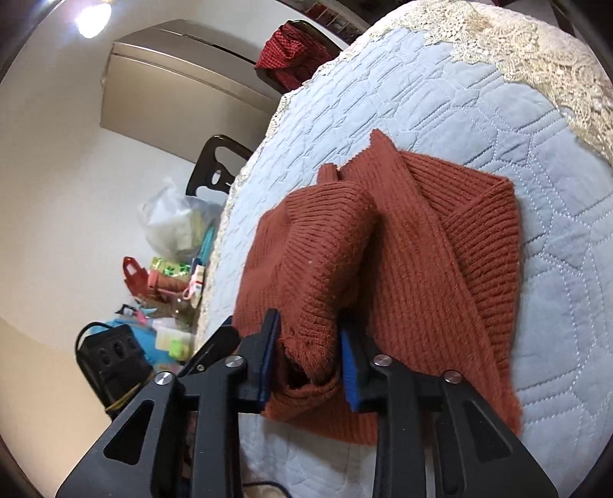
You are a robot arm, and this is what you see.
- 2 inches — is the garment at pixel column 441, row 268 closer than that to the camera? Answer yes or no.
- No.
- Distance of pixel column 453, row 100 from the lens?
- 4.6 inches.
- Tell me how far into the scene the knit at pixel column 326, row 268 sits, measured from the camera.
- 4.2 inches.
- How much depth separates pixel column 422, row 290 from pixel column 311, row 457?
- 1.0 inches.
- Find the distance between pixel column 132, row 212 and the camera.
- 37.5 inches.
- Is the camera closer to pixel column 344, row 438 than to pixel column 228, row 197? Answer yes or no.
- Yes.
